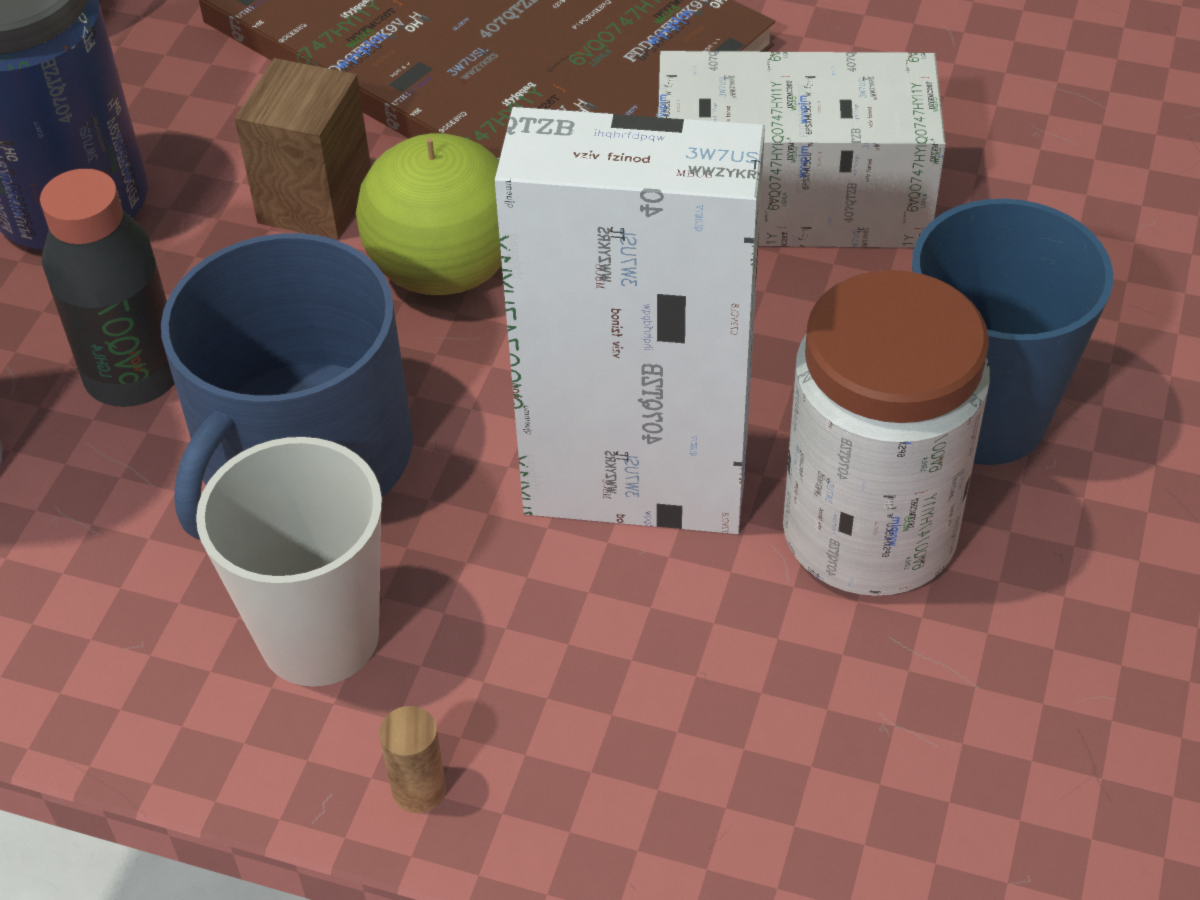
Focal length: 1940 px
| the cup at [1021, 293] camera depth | 81 centimeters |
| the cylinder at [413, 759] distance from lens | 68 centimeters |
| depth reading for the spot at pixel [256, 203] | 90 centimeters |
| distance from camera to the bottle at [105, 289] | 79 centimeters |
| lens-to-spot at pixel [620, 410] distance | 74 centimeters |
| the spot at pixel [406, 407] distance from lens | 80 centimeters |
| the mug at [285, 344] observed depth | 84 centimeters |
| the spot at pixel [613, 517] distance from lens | 79 centimeters |
